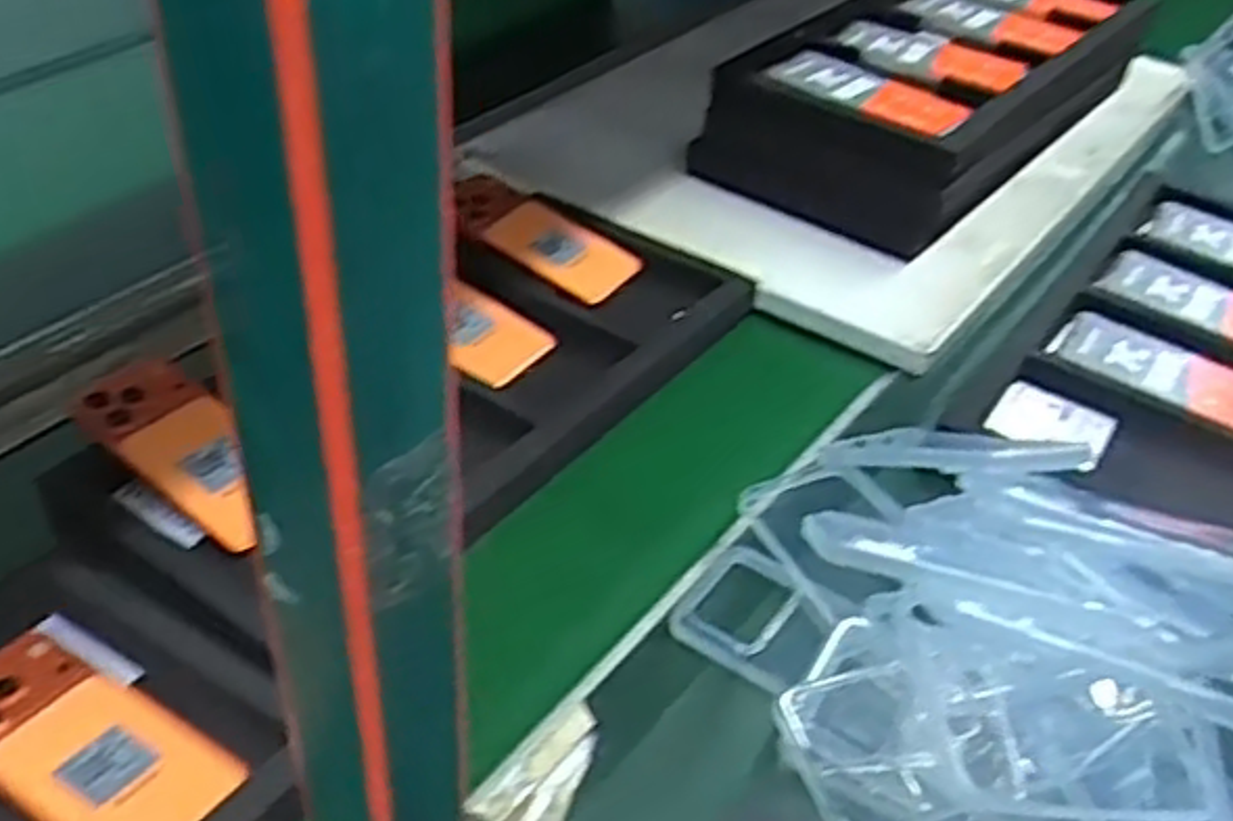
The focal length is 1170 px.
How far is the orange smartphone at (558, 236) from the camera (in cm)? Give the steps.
Edge pixels: (455, 183), (630, 281)
Physical size across the line of sight: about 16.0 cm
Size in pixels = sqrt((630 - 455)^2 + (281 - 183)^2) = 201 px
Distance = focal length * physical size / size in pixels = 1170 * 16.0 / 201 = 93.1 cm
